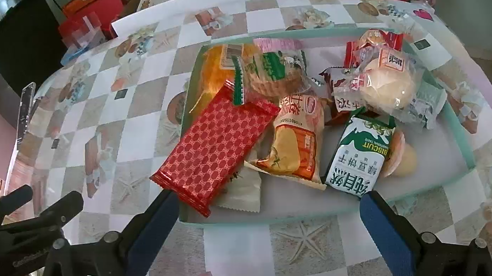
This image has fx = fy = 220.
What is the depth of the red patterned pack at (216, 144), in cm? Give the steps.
Real size ≈ 5.6 cm
Edges: (189, 126), (242, 162)
Size in the image = sqrt((242 - 189)^2 + (162 - 126)^2) = 64 px
Distance from the camera = focal length * real size / size in the image = 220 * 5.6 / 64 = 19.2 cm
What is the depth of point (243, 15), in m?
0.346
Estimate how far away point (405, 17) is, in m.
0.305
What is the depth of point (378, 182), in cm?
17.7
